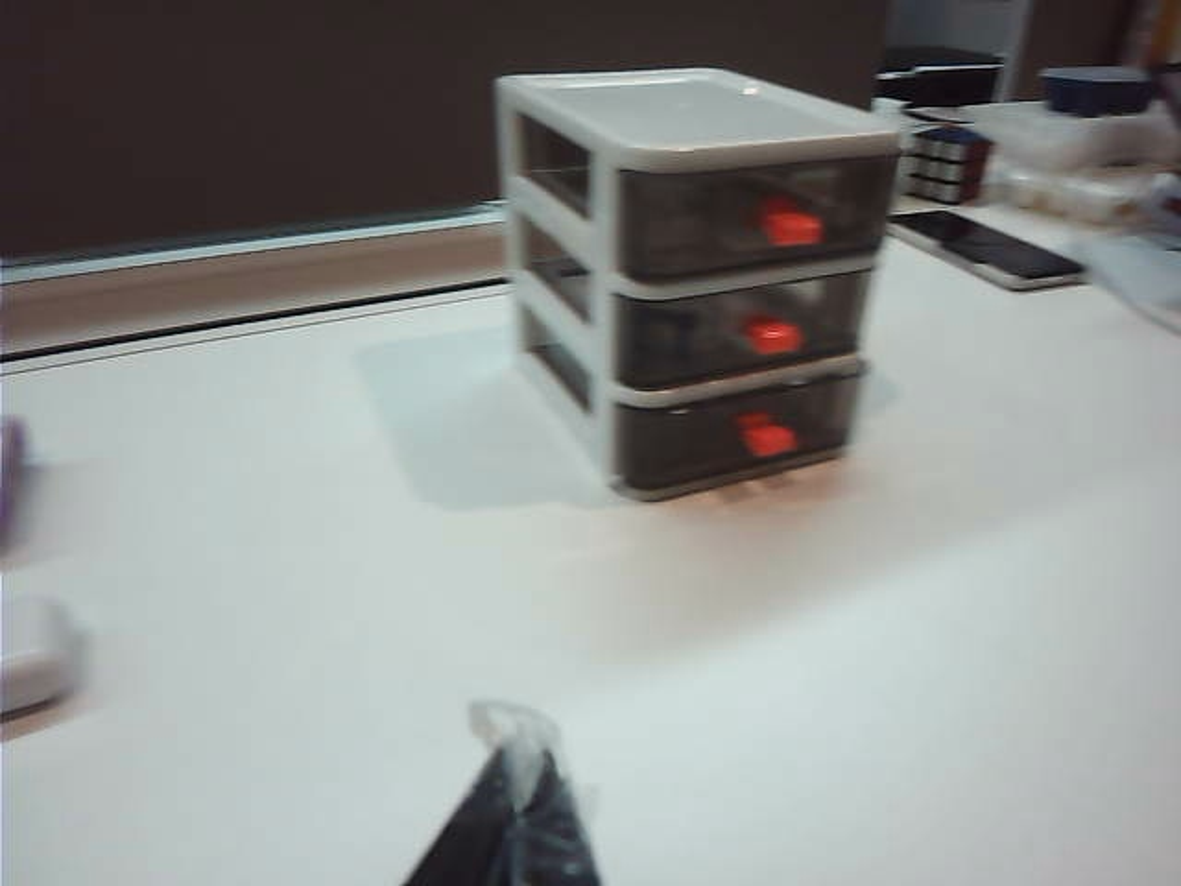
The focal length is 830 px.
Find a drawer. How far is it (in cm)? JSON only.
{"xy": [702, 226], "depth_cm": 32.8}
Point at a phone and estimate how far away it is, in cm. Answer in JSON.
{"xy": [984, 246], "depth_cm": 69.4}
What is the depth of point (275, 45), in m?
0.597
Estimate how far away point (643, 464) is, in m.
0.373
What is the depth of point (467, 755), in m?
0.267
